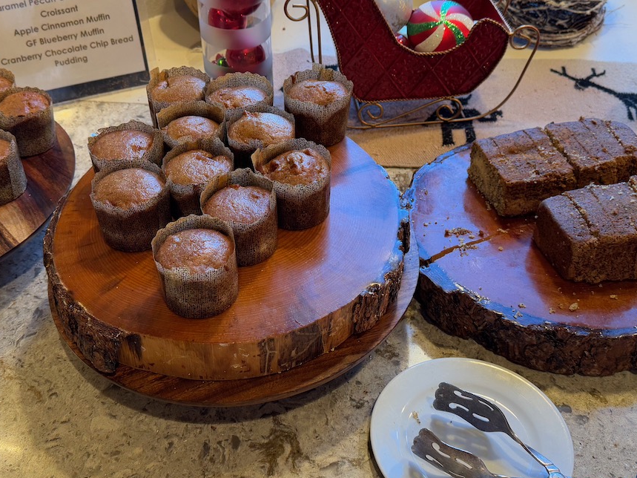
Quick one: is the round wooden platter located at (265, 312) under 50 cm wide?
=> Yes
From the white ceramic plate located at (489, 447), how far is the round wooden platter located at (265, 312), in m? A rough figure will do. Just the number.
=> 0.24
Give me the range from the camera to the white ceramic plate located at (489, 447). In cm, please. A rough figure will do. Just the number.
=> 92
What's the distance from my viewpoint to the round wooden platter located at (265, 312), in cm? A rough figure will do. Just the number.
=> 90
